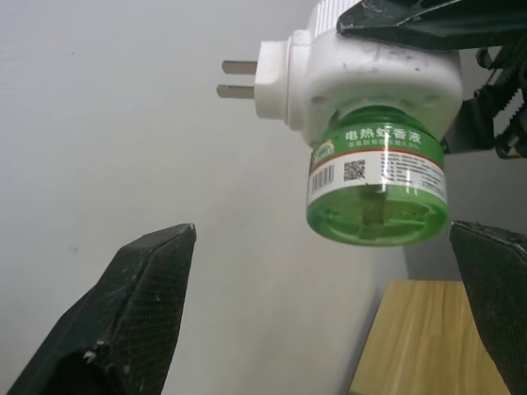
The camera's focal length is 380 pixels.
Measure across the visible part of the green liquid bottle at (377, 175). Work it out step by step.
Physical span ≈ 4.1 cm
Endpoints: (377, 106), (377, 245)
Span in the image = 245 − 106 = 139 px
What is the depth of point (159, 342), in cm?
7.4
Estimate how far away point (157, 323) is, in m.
0.07
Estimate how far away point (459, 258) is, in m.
0.10
